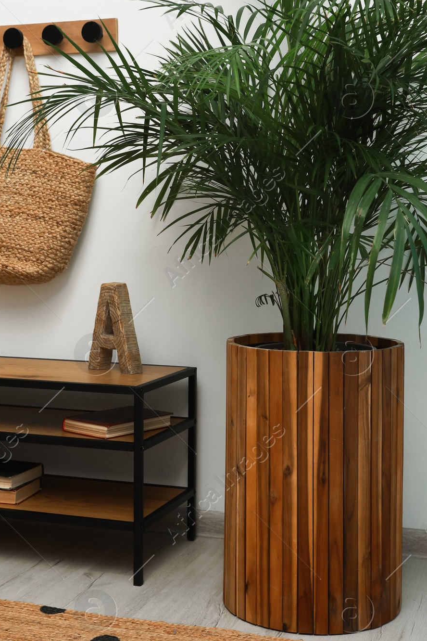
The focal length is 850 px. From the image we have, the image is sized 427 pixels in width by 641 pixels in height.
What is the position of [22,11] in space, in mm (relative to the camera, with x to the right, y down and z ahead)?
(-603, -971, 2613)

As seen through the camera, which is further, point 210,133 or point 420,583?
point 420,583

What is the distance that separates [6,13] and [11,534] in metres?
1.59

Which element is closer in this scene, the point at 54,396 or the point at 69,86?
the point at 69,86

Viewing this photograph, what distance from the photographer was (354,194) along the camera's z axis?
1.49 m

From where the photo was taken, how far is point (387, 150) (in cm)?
180

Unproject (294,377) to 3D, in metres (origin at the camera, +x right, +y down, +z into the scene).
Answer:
(0.17, 0.12, 1.81)

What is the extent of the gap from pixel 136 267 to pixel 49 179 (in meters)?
0.37

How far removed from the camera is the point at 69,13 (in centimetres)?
256

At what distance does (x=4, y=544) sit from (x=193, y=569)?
568 mm

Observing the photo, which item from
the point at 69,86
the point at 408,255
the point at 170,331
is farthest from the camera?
the point at 170,331

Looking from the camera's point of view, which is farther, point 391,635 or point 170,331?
point 170,331

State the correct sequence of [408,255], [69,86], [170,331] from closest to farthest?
1. [69,86]
2. [408,255]
3. [170,331]

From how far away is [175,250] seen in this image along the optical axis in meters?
2.52

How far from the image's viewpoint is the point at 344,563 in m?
1.86

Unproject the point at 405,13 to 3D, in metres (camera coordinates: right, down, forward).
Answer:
(0.38, -0.61, 1.63)

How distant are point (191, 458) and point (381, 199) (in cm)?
104

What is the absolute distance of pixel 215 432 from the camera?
2.52 m

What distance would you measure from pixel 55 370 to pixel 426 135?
1.19 metres

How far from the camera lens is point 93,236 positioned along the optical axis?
2.60 meters

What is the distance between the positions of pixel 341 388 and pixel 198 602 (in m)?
0.65

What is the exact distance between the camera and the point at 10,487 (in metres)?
2.35

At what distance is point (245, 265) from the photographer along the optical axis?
95.8 inches
